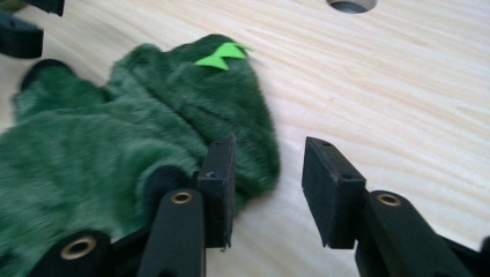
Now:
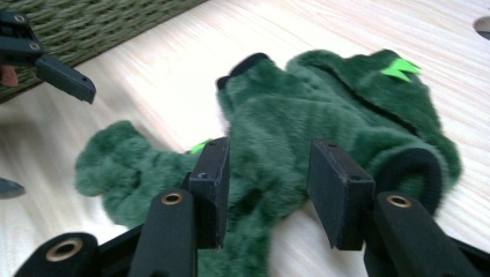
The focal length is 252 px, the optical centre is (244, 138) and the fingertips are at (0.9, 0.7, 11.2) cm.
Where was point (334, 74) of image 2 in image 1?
[153, 71]
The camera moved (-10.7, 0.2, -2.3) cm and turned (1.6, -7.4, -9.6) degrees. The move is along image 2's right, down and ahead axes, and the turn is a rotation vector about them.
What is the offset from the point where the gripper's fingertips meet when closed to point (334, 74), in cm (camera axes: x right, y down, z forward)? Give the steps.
Same point in image 1: (153, 71)
Lens distortion: small
Corrected for the turn = (153, 71) rotated by (-1.6, 7.4, 9.6) degrees = (200, 70)
Parallax in x = 200 - 334 = -134 px
Pixels from centre = 200 - 244 = -44 px
Depth = (focal length * move right - pixels from centre * move ahead) / parallax = (252 * (-10.7) - (-44) * (-2.3)) / (-134) = (-2696.4 - 101.2) / (-134) = -2797.6 / (-134) = 20.9 cm
Right of the camera = (x - centre x) * depth / focal length = (334 - 244) * 20.9 / 252 = 7.5 cm
Down from the camera = (y - centre y) * depth / focal length = (74 - 138) * 20.9 / 252 = -5.3 cm
Offset = (right, down, depth) - fingertips = (7.5, -5.3, 20.9) - (0.9, 0.7, 11.2) = (6.6, -6.0, 9.7) cm
Would closing now pinch that exact spot? no
